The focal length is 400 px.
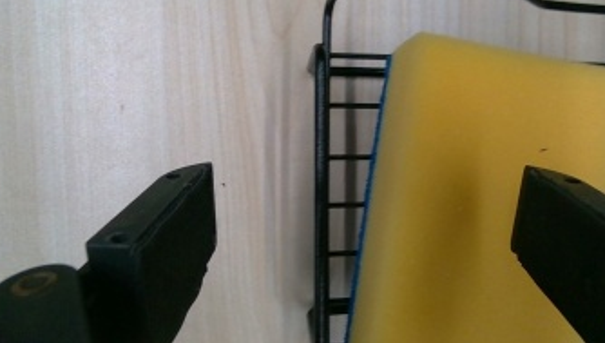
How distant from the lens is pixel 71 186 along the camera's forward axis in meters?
0.168

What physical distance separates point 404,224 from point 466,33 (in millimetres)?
110

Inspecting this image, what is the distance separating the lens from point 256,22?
0.166 m

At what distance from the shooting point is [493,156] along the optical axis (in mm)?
110

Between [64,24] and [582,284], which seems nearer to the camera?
[582,284]

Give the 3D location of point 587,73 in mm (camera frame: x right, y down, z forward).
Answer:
(85, -29, 111)

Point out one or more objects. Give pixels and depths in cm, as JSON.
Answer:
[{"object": "yellow sponge", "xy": [475, 211], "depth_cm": 11.1}]

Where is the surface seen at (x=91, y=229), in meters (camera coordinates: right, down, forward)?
(-0.088, 0.024, 0.170)

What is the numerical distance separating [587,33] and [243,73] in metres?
0.165

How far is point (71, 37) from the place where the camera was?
162 millimetres

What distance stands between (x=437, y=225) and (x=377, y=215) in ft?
0.064

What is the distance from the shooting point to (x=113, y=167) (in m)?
0.168

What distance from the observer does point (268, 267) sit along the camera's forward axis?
178 millimetres

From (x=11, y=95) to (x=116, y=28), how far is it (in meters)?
0.049

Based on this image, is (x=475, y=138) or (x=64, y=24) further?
(x=64, y=24)

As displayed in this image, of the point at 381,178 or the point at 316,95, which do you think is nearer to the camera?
the point at 381,178

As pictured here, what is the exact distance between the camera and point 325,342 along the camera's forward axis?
0.145 metres

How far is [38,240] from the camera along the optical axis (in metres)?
0.169
